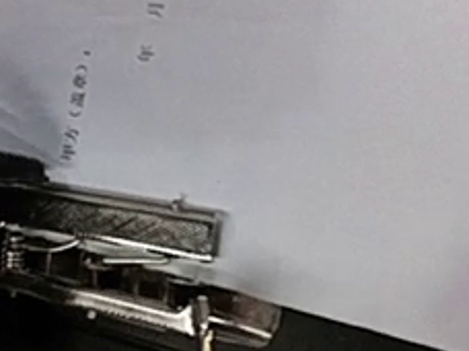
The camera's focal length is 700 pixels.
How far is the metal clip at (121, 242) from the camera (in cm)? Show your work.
Real size ≈ 2.9 cm
Endpoints: (96, 318), (136, 199)
Size in pixels = √((136 − 96)² + (318 − 199)²) = 126 px
Distance = focal length × real size ÷ size in pixels = 700 × 2.9 ÷ 126 = 16.1 cm
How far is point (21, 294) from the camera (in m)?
0.176
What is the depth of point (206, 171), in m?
0.152
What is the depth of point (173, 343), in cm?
15.9
